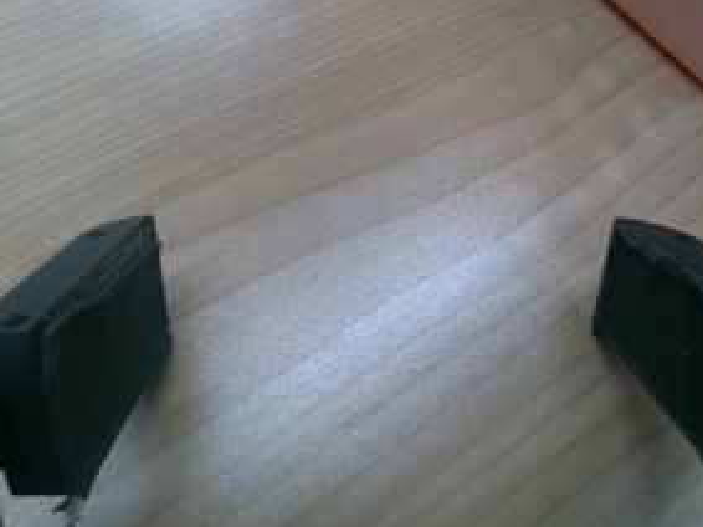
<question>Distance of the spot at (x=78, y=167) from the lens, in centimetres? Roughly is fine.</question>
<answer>12 centimetres</answer>
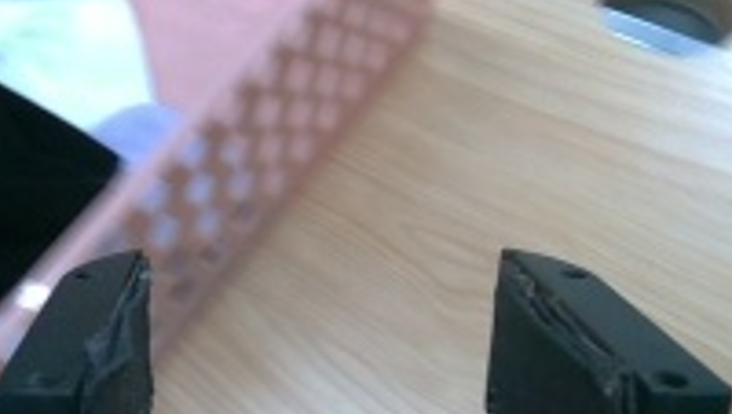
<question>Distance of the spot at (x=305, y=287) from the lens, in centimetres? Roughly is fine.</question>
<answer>24 centimetres</answer>
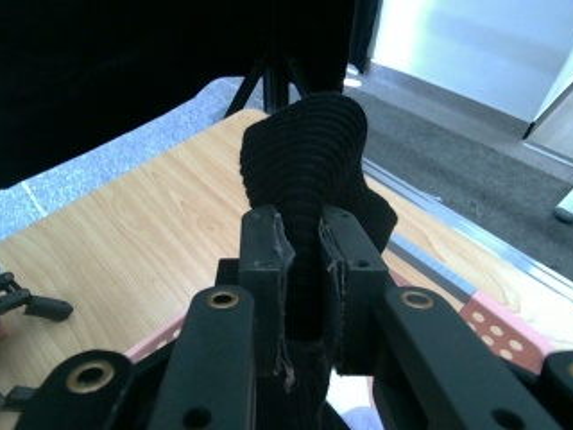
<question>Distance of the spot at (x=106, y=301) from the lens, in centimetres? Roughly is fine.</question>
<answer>40 centimetres</answer>
